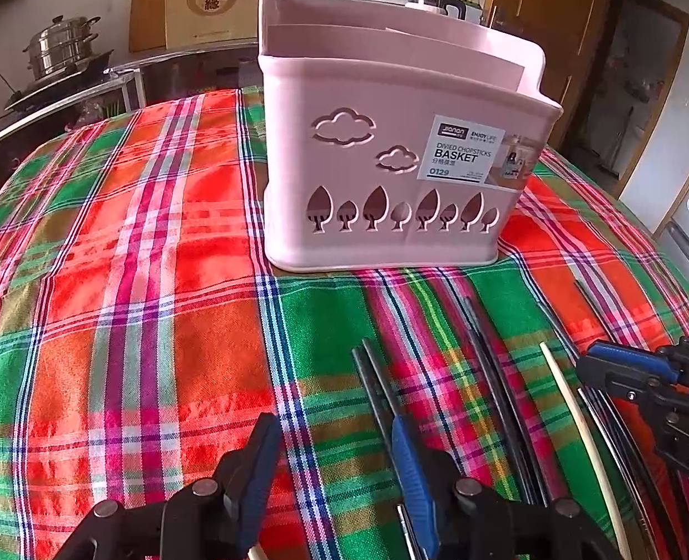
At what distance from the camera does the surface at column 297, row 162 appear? approx. 5.6 in
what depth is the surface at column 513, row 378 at approx. 5.9 in
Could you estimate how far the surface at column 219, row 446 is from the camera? approx. 4.4 in
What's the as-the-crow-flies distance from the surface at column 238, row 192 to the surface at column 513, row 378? approx. 8.1 in
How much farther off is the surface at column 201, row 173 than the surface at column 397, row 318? approx. 3.0 in
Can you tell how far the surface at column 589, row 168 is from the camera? approx. 103.3 in
